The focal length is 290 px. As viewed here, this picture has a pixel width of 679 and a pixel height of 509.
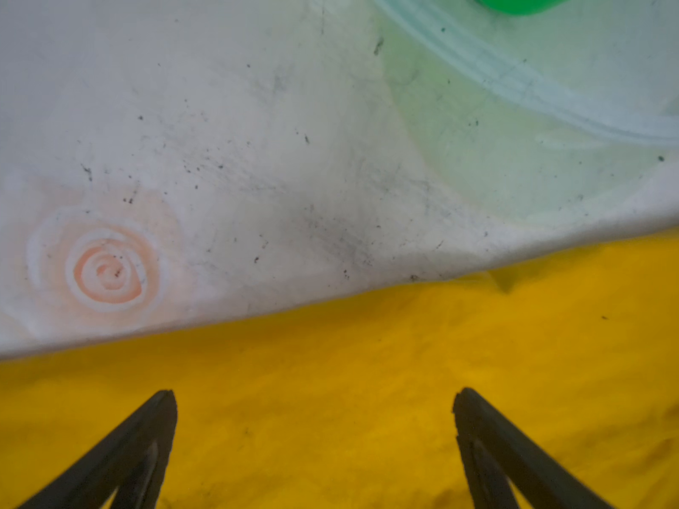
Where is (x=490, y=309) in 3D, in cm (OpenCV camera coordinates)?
(7.2, 2.5, 14.6)

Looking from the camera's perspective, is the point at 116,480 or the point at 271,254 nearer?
the point at 116,480

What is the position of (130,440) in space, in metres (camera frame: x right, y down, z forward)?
(-0.054, 0.045, 0.070)

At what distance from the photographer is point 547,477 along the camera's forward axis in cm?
6.6

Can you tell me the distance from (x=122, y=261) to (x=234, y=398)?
0.07 metres

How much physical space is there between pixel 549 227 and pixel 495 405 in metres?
0.09

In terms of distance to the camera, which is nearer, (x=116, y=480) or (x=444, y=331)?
(x=116, y=480)

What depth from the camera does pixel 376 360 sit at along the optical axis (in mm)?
133

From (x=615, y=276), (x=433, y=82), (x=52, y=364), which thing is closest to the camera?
(x=52, y=364)

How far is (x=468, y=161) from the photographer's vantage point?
147 millimetres

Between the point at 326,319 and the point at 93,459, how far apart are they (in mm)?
86

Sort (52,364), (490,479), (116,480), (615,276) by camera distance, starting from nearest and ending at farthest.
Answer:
1. (116,480)
2. (490,479)
3. (52,364)
4. (615,276)

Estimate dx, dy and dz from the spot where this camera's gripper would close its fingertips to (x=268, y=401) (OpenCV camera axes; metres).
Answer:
(-0.023, 0.012, 0.028)

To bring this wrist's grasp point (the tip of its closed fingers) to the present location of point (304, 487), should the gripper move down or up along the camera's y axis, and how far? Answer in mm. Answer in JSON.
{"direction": "down", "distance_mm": 51}

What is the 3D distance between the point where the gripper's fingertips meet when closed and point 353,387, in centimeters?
4.0

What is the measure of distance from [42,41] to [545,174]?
0.763 ft

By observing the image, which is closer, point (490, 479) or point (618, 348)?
point (490, 479)

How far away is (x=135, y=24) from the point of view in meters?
0.11

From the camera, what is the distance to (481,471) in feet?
0.29

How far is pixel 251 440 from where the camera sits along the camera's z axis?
4.89 inches

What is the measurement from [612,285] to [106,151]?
248 millimetres

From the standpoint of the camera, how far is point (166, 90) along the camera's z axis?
111mm

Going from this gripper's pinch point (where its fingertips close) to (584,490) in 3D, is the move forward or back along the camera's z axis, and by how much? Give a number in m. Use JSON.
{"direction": "back", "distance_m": 0.032}

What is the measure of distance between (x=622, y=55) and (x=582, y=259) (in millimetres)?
106

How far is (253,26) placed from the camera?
11.6 centimetres

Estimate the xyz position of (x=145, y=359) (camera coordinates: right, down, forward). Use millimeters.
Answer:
(-83, 42, 116)

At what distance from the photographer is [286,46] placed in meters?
0.12
